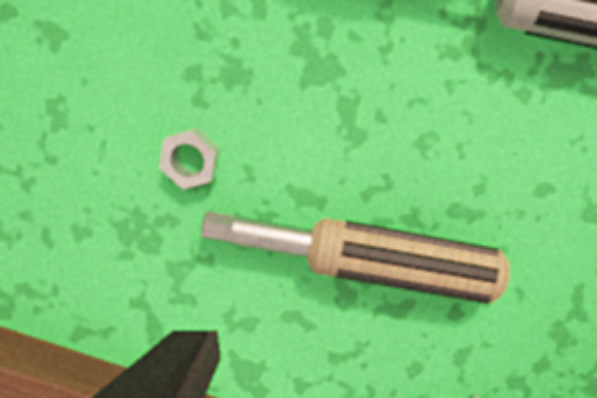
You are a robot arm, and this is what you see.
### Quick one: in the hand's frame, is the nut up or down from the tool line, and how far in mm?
up by 13

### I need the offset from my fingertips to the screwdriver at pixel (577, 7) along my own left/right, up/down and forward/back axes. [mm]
right by 48, up by 60 and forward by 82

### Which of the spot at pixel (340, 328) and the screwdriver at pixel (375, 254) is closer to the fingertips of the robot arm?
screwdriver at pixel (375, 254)

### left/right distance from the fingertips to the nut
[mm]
left by 70

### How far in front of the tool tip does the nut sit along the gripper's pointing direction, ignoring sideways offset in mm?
92

